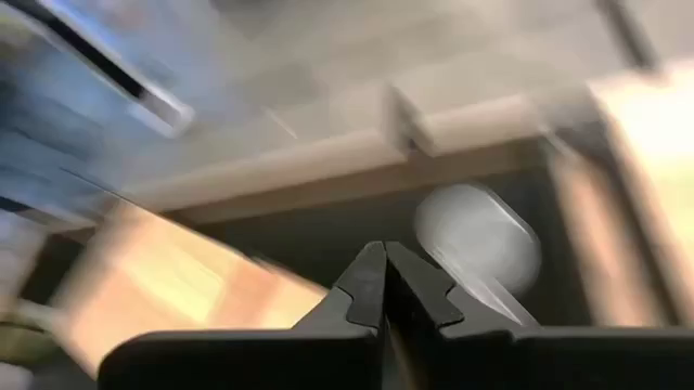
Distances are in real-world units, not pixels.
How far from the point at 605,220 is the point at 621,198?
0.087 ft

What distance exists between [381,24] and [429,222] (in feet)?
5.759

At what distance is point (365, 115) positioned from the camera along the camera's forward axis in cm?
163.0

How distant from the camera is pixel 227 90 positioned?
207.4 cm

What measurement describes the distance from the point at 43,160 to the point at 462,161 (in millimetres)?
3035

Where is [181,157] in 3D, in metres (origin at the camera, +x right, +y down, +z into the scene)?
(-0.971, -0.221, 1.983)

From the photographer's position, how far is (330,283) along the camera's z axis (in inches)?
15.00

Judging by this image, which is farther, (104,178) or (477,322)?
(104,178)

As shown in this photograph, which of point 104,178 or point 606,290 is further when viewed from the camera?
point 104,178

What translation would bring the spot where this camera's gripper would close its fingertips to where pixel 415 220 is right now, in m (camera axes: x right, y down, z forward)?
(0.055, 0.007, 0.265)

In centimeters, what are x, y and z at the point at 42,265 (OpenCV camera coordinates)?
(-44.4, 9.9, 49.8)

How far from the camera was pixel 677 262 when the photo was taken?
0.938ft

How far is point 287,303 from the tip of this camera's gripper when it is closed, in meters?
0.264

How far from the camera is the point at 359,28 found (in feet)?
6.194

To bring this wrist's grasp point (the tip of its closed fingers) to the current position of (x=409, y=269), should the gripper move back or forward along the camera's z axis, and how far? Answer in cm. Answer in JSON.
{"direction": "back", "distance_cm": 2.6}

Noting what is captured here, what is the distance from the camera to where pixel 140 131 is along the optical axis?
223.2 centimetres

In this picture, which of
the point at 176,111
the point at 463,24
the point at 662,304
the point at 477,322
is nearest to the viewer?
the point at 477,322

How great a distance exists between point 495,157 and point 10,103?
2.945 meters

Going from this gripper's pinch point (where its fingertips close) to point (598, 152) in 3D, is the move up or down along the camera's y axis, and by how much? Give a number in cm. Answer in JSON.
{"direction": "up", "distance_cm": 6.2}

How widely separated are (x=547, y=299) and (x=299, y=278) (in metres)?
0.243

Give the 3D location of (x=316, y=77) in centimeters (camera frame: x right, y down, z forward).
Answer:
(-19.6, -62.6, 184.9)

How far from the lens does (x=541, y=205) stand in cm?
34.1

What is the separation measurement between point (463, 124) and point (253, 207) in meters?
0.283

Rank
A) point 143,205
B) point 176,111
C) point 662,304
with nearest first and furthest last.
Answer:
1. point 662,304
2. point 143,205
3. point 176,111

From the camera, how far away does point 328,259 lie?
1.291ft

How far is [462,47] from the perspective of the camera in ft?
5.234

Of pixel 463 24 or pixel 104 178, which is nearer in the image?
pixel 463 24
